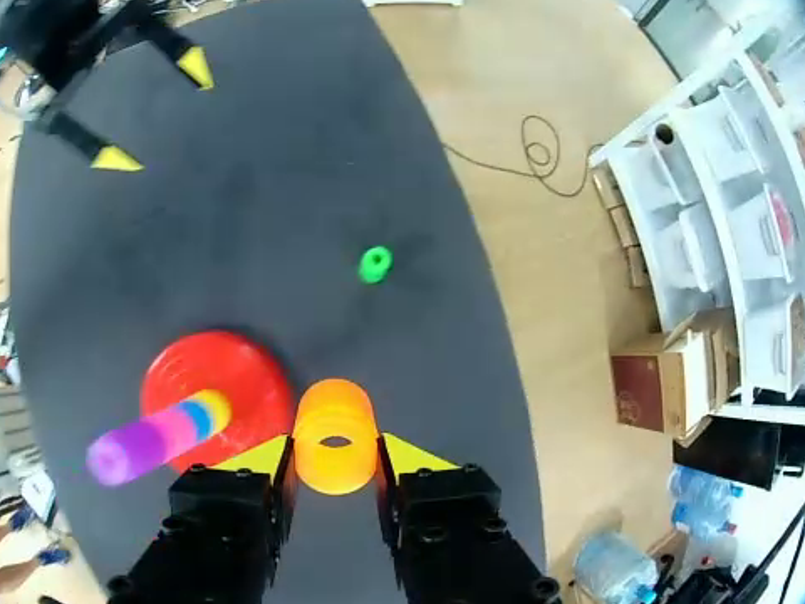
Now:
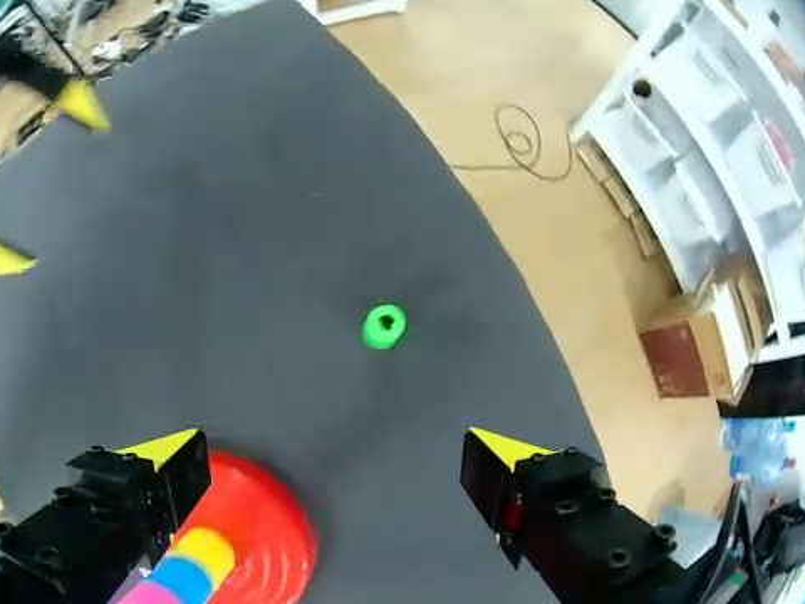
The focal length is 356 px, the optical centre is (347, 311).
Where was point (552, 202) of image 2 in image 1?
[555, 214]
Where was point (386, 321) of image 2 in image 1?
[376, 259]
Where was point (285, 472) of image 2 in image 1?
[280, 359]
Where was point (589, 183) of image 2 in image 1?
[596, 207]
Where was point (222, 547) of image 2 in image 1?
[224, 406]
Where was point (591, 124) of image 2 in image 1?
[610, 154]
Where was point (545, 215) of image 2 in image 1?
[546, 225]
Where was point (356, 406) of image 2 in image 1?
[342, 319]
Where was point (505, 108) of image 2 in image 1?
[533, 118]
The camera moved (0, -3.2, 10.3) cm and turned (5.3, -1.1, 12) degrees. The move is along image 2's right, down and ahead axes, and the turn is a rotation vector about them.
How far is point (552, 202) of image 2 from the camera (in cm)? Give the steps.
Same point in image 1: (555, 214)
Lens distortion: too large to triangulate
Estimated depth ≈ 111.0 cm
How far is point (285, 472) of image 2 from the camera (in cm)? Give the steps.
Same point in image 1: (280, 359)
Lens distortion: too large to triangulate
Estimated depth ≈ 26.2 cm
